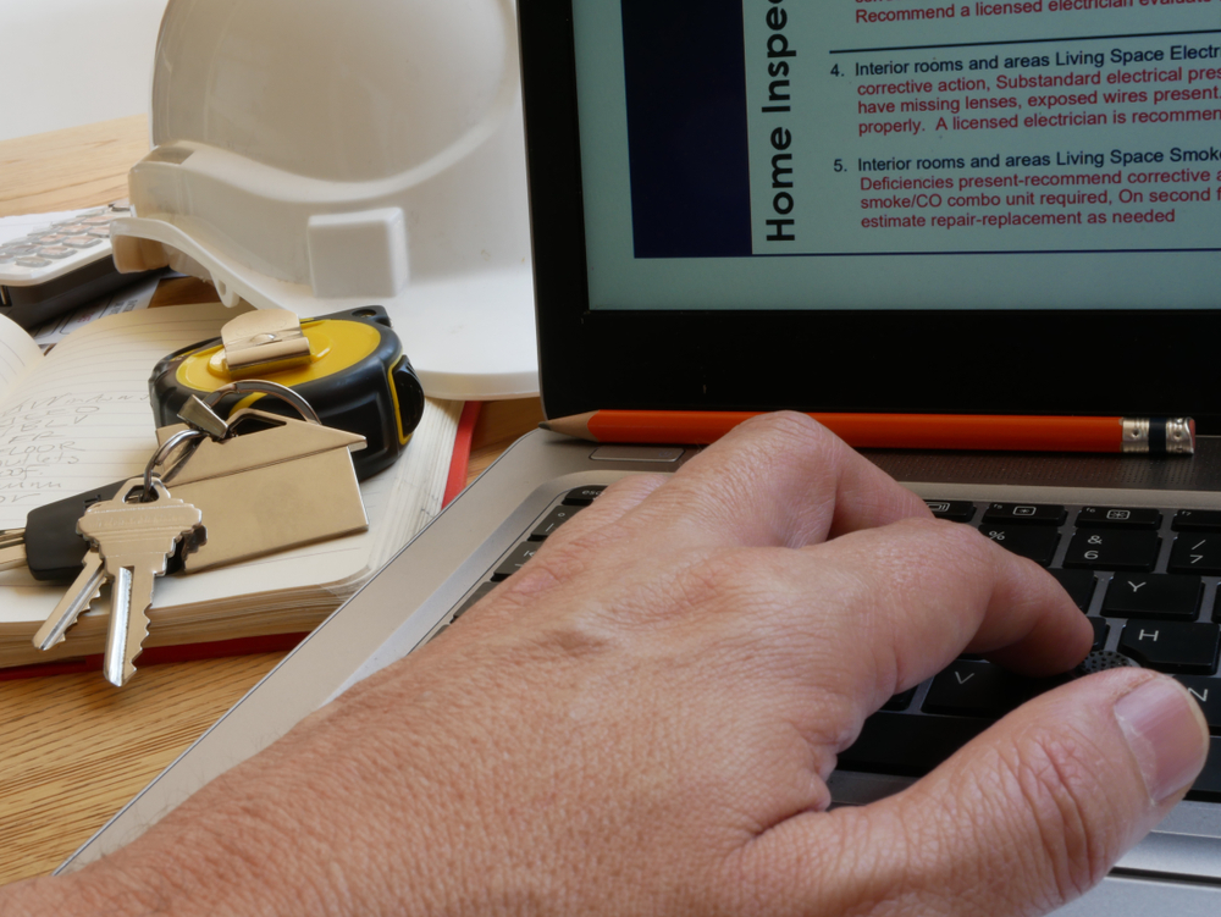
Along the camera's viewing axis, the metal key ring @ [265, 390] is 41 centimetres out.
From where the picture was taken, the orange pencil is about 38 centimetres away.
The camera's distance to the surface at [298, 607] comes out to 38 centimetres.
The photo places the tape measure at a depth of 43 centimetres.
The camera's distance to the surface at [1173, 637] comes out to 30 centimetres.
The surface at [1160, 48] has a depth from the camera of 35 centimetres.
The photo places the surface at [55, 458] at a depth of 46 centimetres.
